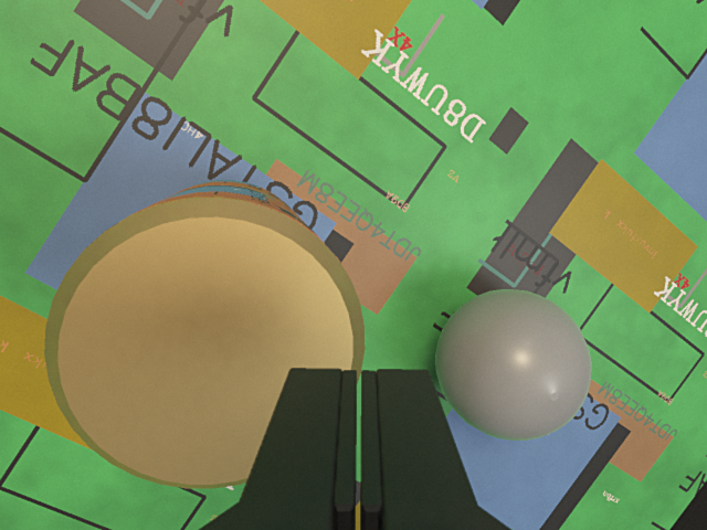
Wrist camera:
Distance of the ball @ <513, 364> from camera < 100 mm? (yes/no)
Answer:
no
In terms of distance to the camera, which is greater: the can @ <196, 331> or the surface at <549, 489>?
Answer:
the surface at <549, 489>
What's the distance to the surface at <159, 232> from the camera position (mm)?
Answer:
106 mm
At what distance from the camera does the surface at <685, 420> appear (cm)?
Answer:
29.7 cm
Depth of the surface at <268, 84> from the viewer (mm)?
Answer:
207 mm
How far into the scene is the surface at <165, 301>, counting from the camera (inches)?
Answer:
4.3 in
